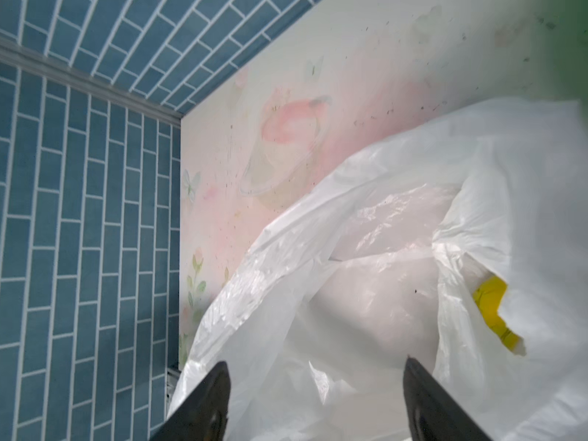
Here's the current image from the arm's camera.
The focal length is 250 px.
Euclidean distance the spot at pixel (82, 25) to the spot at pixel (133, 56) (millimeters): 93
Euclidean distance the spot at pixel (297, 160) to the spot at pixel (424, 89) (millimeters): 233
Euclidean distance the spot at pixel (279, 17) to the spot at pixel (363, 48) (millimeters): 246
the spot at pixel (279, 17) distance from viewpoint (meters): 0.54
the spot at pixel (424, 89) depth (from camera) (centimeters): 33
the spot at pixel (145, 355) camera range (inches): 29
